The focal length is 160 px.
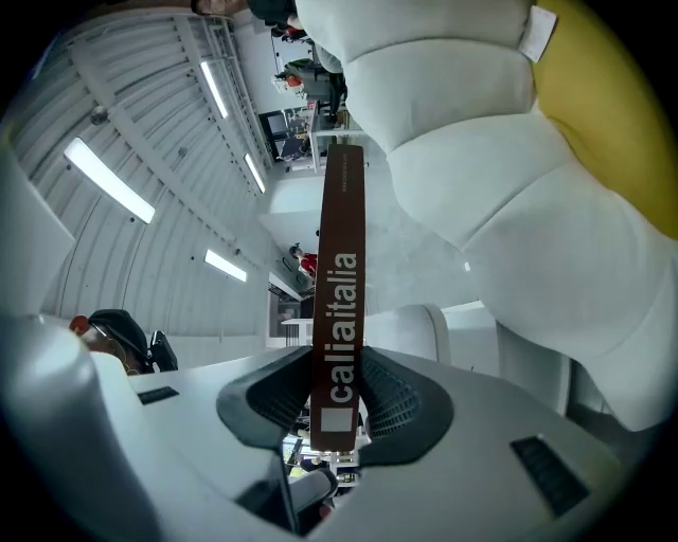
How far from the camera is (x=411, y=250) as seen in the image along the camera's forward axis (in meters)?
1.05

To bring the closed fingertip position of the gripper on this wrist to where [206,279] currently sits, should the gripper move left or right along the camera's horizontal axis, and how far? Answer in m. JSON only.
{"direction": "left", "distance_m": 2.460}

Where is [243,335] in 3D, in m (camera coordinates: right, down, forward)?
(-2.385, 1.595, 3.542)

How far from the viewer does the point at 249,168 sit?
10.469 feet

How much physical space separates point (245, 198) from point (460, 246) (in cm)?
475.5

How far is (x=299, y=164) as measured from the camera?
2.00 meters

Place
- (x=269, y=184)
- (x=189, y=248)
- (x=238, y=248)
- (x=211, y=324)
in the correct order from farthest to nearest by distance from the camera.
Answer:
1. (x=269, y=184)
2. (x=238, y=248)
3. (x=211, y=324)
4. (x=189, y=248)

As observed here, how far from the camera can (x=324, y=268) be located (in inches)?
4.02

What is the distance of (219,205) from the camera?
9.091 ft

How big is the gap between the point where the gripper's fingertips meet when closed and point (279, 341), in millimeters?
5497

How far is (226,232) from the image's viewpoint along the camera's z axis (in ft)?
9.51

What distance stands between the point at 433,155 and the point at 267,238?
18.364 ft

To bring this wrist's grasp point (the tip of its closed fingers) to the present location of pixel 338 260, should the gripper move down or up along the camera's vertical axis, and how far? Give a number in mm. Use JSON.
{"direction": "up", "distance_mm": 60}

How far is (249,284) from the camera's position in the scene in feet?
13.20

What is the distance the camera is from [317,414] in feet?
0.29

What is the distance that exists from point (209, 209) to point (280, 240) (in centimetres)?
288.7

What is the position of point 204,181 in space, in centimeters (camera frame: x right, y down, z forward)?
(-248.0, -167.0, 225.7)

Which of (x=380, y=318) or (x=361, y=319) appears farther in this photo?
(x=380, y=318)

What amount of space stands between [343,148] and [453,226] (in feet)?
0.60

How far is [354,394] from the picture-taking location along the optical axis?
0.09 meters

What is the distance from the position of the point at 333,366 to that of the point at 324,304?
41mm

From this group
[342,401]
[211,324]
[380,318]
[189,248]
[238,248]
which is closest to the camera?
[342,401]

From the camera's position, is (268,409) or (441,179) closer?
(268,409)

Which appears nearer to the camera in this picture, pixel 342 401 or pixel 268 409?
pixel 268 409

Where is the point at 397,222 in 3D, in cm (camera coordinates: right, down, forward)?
(48.9, -40.2, 126.2)

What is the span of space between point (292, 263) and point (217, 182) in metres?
3.84

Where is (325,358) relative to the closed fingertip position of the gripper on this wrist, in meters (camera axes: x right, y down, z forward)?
(-0.001, 0.002, -0.013)
